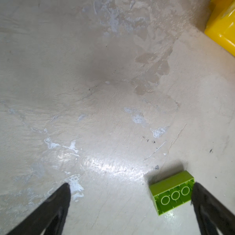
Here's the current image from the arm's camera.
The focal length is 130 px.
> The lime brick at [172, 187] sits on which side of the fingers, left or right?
Right
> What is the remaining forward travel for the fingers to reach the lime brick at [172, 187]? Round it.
6 centimeters
